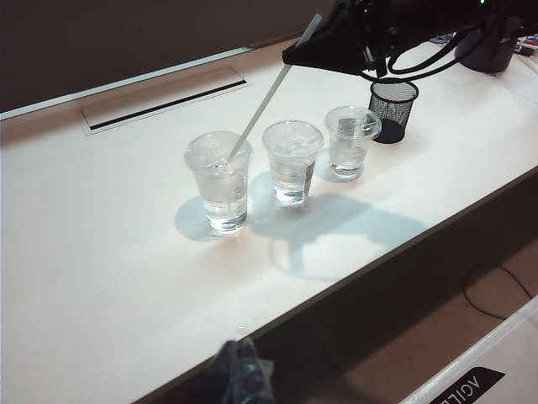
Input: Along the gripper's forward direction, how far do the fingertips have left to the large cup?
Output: 40.7 cm.
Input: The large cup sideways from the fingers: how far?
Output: 7.1 cm left.
